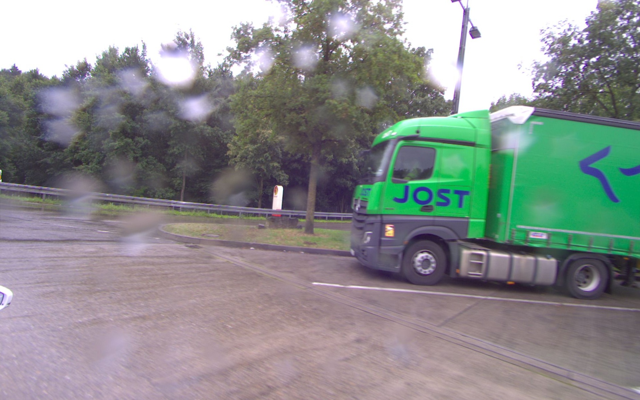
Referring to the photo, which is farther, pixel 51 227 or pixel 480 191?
pixel 51 227

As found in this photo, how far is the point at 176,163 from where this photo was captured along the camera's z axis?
35.4m

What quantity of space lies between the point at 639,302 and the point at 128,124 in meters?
33.1

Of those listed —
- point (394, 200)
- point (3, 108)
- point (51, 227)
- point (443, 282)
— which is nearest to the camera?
point (394, 200)

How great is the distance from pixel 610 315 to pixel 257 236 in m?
9.10

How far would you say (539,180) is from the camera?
23.7 ft

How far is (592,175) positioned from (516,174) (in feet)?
5.84

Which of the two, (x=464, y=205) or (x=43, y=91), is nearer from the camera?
(x=464, y=205)

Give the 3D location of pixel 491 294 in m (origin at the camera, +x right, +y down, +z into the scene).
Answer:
(3.63, 1.76, 7.05)

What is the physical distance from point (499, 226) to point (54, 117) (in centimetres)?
4165

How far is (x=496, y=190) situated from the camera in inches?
298

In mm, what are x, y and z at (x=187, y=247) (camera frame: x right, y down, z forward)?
(-3602, 1002, 8819)

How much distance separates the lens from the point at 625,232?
750 cm

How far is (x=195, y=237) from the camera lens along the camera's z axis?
9789mm

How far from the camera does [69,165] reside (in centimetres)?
3261

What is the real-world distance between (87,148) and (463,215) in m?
35.4

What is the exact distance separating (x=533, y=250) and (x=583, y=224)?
113 cm

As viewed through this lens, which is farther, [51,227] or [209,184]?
[209,184]

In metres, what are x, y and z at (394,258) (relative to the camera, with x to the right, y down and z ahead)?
(1.61, 1.06, 7.27)

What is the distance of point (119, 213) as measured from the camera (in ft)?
57.0

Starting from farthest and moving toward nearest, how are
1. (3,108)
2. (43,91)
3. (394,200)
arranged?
(43,91)
(3,108)
(394,200)

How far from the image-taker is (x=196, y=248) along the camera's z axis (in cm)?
899

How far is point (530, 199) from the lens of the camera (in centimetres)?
723
